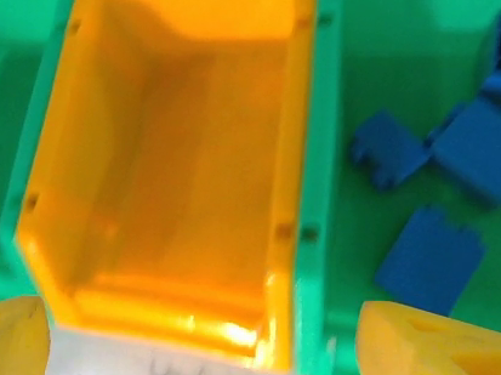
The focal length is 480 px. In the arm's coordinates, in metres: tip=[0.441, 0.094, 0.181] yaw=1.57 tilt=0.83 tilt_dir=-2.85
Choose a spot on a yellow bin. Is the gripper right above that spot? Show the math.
Yellow bin: pixel (176, 124)
Going straight down, the gripper lands at: (282, 321)
Offset right in the image ≈ -0.067 m
Offset up in the image ≈ 0.111 m
Image right, in the arm's axes = (cos(yaw), sin(yaw)) = (cos(1.57), sin(1.57)) = (0.001, 1.000)
Image up, in the arm's axes = (-sin(yaw), cos(yaw)) = (-1.000, 0.001)
Move = offset right × image right + offset up × image up = -0.067 × (0.001, 1.000) + 0.111 × (-1.000, 0.001) = (-0.111, -0.067) m
Goal = tip + move = (0.441, 0.094) + (-0.111, -0.067) = (0.330, 0.027) m
Length of the move = √((-0.111)² + (-0.067)²) = 0.130 m
Lined up (within 0.02 m)? 0.130 ≥ 0.02, so no
